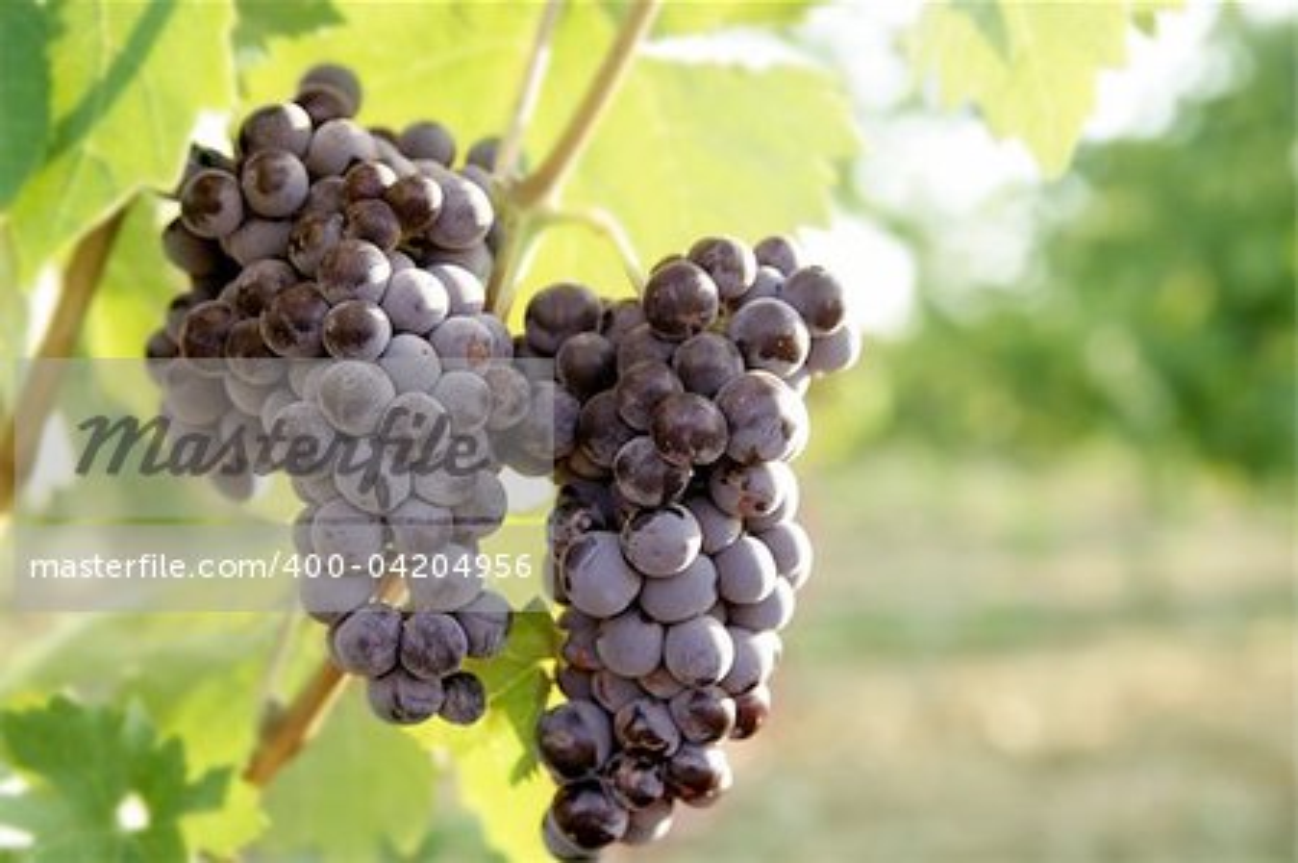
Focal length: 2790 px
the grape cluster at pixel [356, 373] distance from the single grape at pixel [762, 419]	7.2 cm
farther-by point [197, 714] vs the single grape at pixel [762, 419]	23.7 cm
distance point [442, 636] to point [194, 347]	7.9 cm
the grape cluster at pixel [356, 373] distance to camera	48.8 cm
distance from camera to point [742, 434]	49.4 cm
